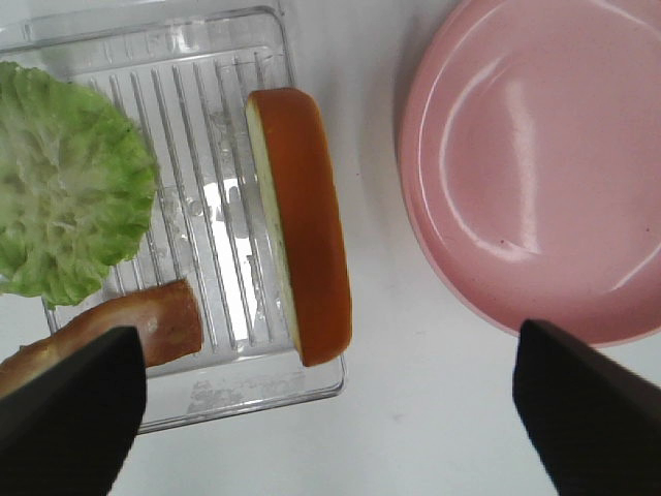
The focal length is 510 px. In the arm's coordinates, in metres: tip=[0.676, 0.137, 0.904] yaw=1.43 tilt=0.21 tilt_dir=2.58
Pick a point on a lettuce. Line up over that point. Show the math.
Lettuce: pixel (66, 195)
Going straight down, the gripper lands at: (315, 304)
Error right in the image ≈ -0.115 m
Error up in the image ≈ 0.019 m
Image right, in the arm's axes = (cos(yaw), sin(yaw)) = (cos(1.43), sin(1.43)) = (0.140, 0.990)
Image up, in the arm's axes = (-sin(yaw), cos(yaw)) = (-0.990, 0.140)
Move = error right × image right + error up × image up = -0.115 × (0.140, 0.990) + 0.019 × (-0.990, 0.140) = (-0.035, -0.111) m
Goal = tip + move = (0.676, 0.137) + (-0.035, -0.111) = (0.641, 0.026) m
Length of the move = √((-0.035)² + (-0.111)²) = 0.116 m
Lined up before moving (within 0.02 m)? 0.116 ≥ 0.02, so no
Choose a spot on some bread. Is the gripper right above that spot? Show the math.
Bread: pixel (304, 264)
Going straight down, the gripper lands at: (315, 304)
Error right in the image ≈ -0.003 m
Error up in the image ≈ 0.013 m
Image right, in the arm's axes = (cos(yaw), sin(yaw)) = (cos(1.43), sin(1.43)) = (0.140, 0.990)
Image up, in the arm's axes = (-sin(yaw), cos(yaw)) = (-0.990, 0.140)
Move = error right × image right + error up × image up = -0.003 × (0.140, 0.990) + 0.013 × (-0.990, 0.140) = (-0.013, -0.001) m
Goal = tip + move = (0.676, 0.137) + (-0.013, -0.001) = (0.663, 0.136) m
Length of the move = √((-0.013)² + (-0.001)²) = 0.013 m
Lined up (within 0.02 m)? 0.013 < 0.02, so yes
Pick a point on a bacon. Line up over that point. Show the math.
Bacon: pixel (170, 319)
Going straight down, the gripper lands at: (315, 304)
Error right in the image ≈ -0.069 m
Error up in the image ≈ -0.052 m
Image right, in the arm's axes = (cos(yaw), sin(yaw)) = (cos(1.43), sin(1.43)) = (0.140, 0.990)
Image up, in the arm's axes = (-sin(yaw), cos(yaw)) = (-0.990, 0.140)
Move = error right × image right + error up × image up = -0.069 × (0.140, 0.990) + (-0.052) × (-0.990, 0.140) = (0.042, -0.076) m
Goal = tip + move = (0.676, 0.137) + (0.042, -0.076) = (0.718, 0.061) m
Length of the move = √(0.042² + (-0.076)²) = 0.087 m
Lined up before moving (within 0.02 m)? 0.087 ≥ 0.02, so no
